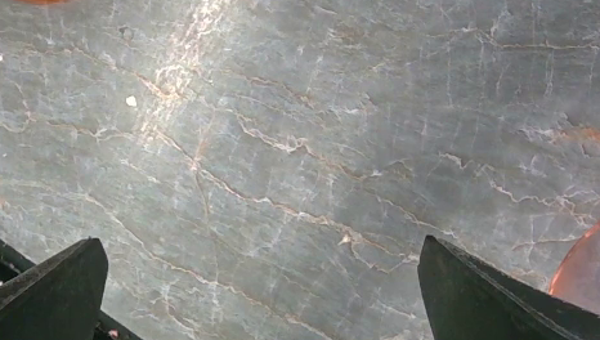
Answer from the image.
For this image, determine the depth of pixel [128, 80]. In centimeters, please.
34.2
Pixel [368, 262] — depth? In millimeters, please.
338
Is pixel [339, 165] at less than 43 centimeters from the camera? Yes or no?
yes
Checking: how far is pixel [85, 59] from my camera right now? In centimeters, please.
34.5
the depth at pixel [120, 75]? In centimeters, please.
34.2
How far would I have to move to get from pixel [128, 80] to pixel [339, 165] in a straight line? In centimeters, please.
14.1
